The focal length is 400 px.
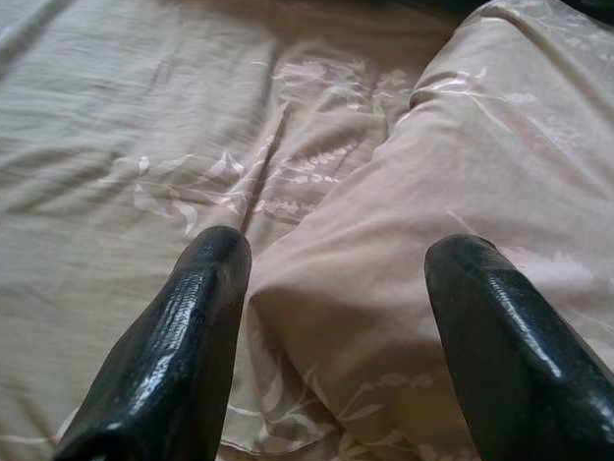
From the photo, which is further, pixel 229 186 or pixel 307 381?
pixel 229 186

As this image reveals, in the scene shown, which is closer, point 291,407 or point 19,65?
point 291,407

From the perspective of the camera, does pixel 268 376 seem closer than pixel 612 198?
Yes

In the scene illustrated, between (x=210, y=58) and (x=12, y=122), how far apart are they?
0.747 ft

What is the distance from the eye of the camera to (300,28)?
559mm

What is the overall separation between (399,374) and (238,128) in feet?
1.03

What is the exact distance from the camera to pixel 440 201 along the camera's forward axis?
0.978 feet

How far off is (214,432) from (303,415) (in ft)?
0.78

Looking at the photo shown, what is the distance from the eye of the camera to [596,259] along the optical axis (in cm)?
28.5

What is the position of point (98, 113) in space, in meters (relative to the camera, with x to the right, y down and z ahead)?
(-0.220, -0.123, 0.415)

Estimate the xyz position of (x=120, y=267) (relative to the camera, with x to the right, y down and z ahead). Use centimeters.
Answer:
(-16.1, 3.3, 34.0)

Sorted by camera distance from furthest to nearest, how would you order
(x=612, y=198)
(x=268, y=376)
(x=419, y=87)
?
(x=419, y=87), (x=612, y=198), (x=268, y=376)

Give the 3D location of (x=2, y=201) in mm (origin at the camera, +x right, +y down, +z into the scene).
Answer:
(-268, -25, 345)

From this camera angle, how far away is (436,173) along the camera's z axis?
31.8cm

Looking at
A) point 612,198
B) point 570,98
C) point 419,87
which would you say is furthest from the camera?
point 419,87

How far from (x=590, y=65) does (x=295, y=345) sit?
455 mm

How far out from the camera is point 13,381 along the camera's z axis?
0.28 metres

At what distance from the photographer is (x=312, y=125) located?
47.0 centimetres

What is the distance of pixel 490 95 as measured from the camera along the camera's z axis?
39.0 centimetres

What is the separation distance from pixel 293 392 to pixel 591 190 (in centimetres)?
29.6

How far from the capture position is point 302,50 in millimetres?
538

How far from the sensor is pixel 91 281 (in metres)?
0.33

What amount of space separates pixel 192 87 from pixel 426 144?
28.3cm
